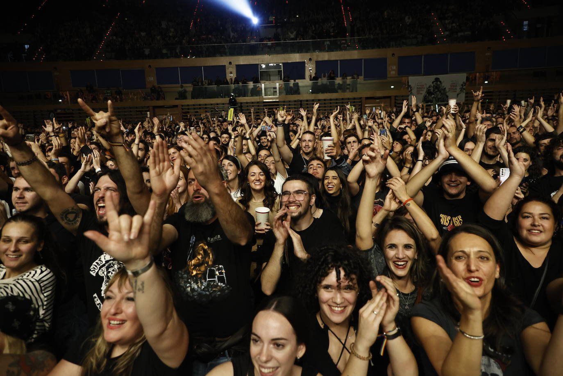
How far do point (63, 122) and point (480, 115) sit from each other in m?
21.9

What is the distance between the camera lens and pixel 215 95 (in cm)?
2081

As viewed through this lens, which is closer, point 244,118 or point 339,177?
point 339,177

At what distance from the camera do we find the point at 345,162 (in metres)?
5.29

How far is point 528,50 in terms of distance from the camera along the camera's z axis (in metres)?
22.4

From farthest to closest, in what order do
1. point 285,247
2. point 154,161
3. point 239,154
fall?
1. point 239,154
2. point 285,247
3. point 154,161

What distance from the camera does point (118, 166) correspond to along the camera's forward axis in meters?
2.55

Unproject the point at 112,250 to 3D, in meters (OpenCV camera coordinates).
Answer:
(-0.64, 0.23, 1.39)

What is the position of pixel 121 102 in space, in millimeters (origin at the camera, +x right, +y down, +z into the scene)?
(-9643, -5162, 22266)

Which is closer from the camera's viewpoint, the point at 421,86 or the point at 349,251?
the point at 349,251

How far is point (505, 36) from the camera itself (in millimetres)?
22797

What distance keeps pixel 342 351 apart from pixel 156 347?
1.03 m

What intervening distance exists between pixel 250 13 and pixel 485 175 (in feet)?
105

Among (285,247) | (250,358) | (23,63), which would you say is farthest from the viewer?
(23,63)

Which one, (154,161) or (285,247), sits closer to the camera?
(154,161)

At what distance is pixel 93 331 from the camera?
79.9 inches

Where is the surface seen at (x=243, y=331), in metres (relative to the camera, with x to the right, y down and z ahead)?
(-0.25, 0.92, 2.37)

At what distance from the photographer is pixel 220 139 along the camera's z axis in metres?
9.05

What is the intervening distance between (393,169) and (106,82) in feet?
83.8

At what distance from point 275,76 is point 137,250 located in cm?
2468

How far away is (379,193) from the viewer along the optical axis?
13.9 feet

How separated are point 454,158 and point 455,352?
86.1 inches

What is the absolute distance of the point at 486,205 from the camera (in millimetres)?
2873
